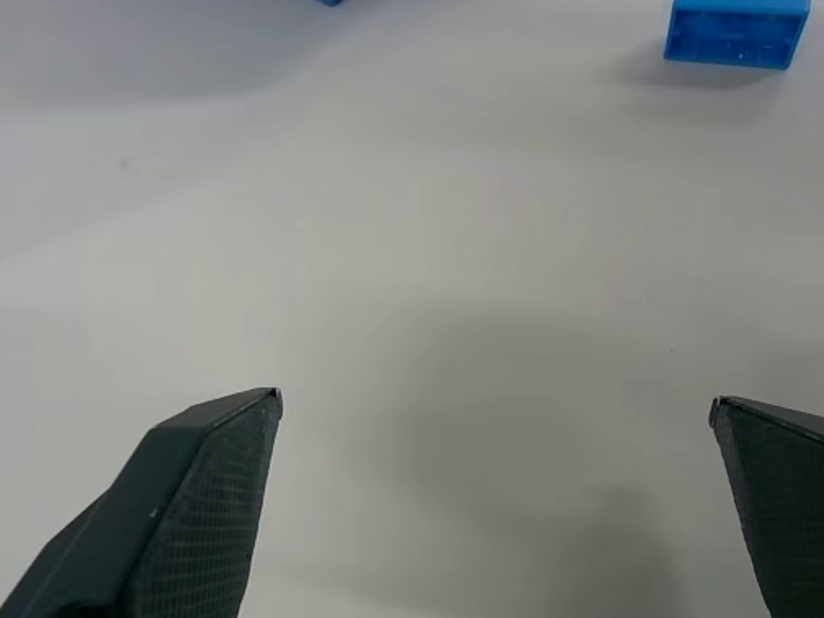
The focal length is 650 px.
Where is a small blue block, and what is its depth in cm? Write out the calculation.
Position in the image: (723, 25)
Edges: (670, 19), (802, 30)
Size in pixels = √((802 − 670)² + (30 − 19)²) = 132 px
True size ≈ 3.3 cm
Distance = focal length × true size / size in pixels = 650 × 3.3 / 132 = 16.2 cm
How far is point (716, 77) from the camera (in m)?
0.167
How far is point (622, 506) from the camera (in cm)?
10.9
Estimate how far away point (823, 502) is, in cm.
7.3
